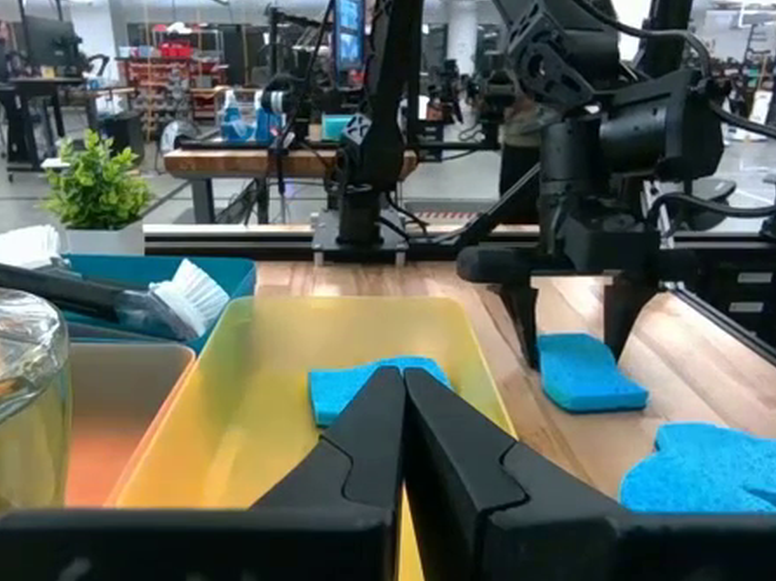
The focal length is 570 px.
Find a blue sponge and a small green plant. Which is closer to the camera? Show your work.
Blue sponge: at (719, 470), depth ≈ 35.3 cm
Small green plant: at (100, 199), depth ≈ 69.8 cm
Compare the depths: 35.3 < 69.8
Answer: blue sponge
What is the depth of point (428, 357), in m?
0.478
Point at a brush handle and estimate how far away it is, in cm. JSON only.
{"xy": [80, 296], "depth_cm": 50.1}
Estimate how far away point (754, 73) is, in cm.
368.0
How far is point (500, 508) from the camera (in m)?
0.059
